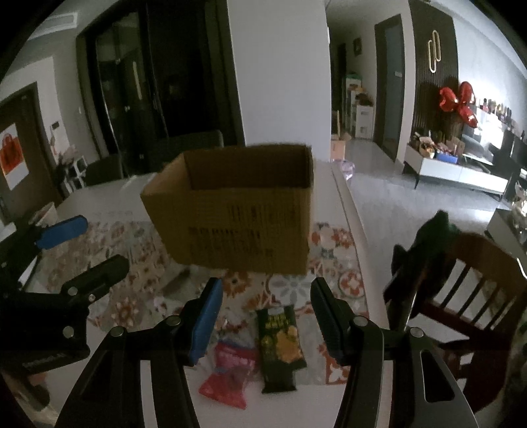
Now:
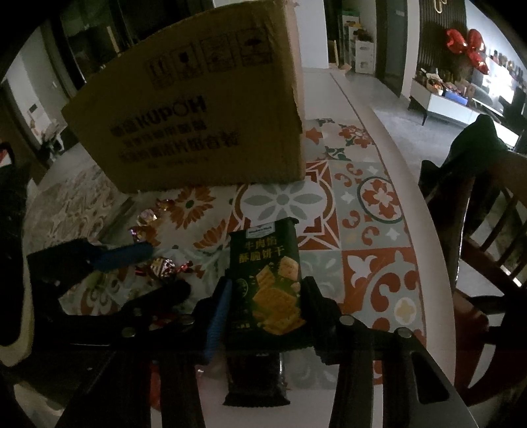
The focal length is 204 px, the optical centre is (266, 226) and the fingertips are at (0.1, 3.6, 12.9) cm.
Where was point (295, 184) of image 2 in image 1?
[301, 275]
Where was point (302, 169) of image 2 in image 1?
[306, 268]
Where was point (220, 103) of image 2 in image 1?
[268, 236]
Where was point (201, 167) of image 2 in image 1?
[246, 262]
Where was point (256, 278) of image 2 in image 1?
[276, 336]
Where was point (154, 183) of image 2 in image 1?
[207, 263]
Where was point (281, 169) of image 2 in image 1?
[295, 269]
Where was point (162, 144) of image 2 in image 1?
[225, 246]
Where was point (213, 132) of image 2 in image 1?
[260, 248]
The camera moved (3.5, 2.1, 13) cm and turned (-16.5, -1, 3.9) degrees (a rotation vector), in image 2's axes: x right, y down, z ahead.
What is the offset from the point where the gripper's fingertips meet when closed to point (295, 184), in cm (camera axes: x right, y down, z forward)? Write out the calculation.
Match in image 1: (301, 275)
Lens distortion: too large to triangulate
Estimated depth ≈ 18.2 cm
Right of the camera ≈ 2.6 cm
Down from the camera ≈ -3.9 cm
Offset = (right, down, depth) - fingertips = (2.6, -3.9, 18.2) - (0.1, 3.6, 12.9) = (2.5, -7.5, 5.3) cm
Is that point where the fingertips would close? no
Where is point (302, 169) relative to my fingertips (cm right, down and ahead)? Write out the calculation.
Match in image 1: (306, 268)
Lens distortion: too large to triangulate
Estimated depth ≈ 16.6 cm
Right of the camera ≈ 3.0 cm
Down from the camera ≈ -4.8 cm
Offset = (right, down, depth) - fingertips = (3.0, -4.8, 16.6) - (0.1, 3.6, 12.9) = (2.9, -8.4, 3.7) cm
Is that point where the fingertips would close? no
